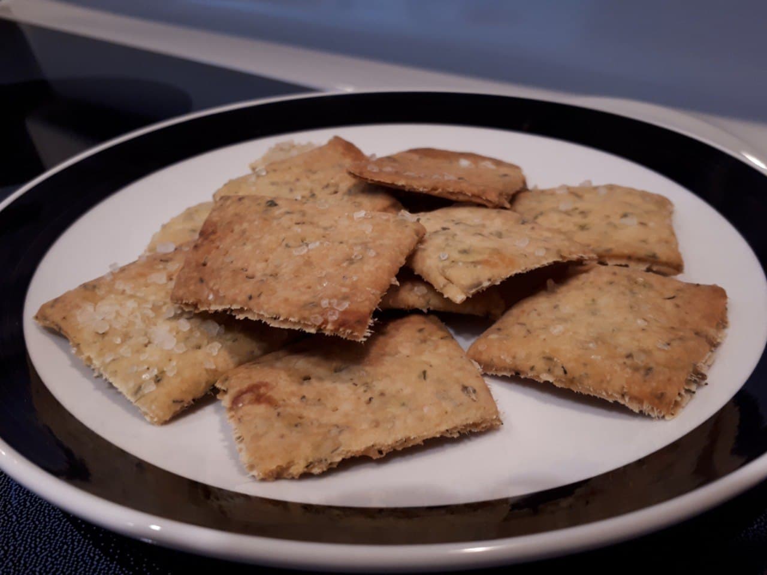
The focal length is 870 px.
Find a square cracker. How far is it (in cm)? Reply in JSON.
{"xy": [355, 399], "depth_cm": 16.9}
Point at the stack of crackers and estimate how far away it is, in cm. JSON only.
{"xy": [379, 266], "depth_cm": 17.6}
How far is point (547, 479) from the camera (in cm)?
15.6
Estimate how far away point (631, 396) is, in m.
0.166
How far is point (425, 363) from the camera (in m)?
0.177
